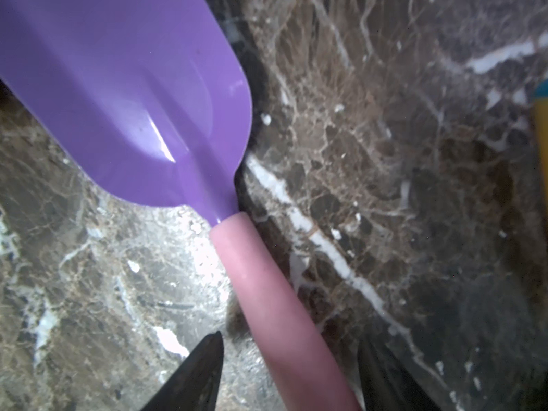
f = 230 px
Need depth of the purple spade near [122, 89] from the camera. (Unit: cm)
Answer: 9.3
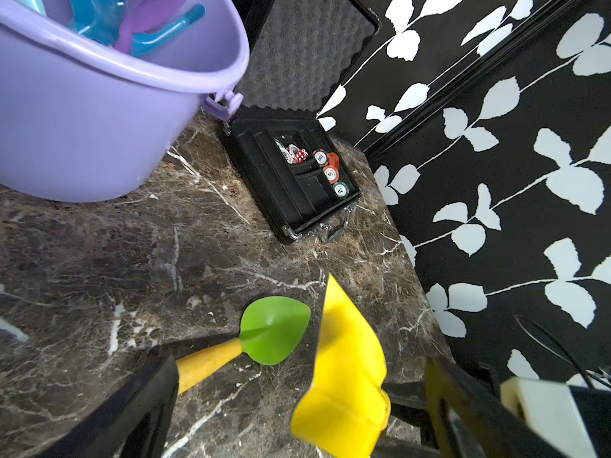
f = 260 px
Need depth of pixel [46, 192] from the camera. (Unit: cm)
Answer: 20.6
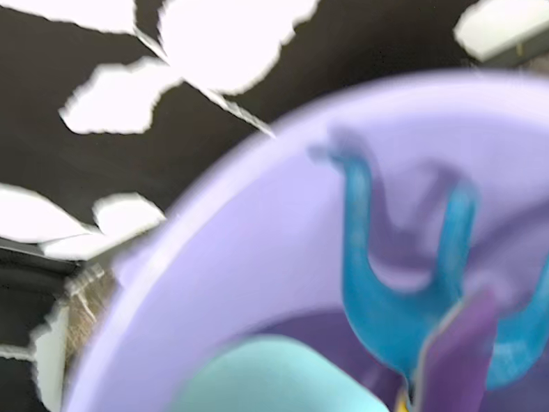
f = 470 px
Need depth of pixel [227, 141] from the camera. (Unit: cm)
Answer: 39.8
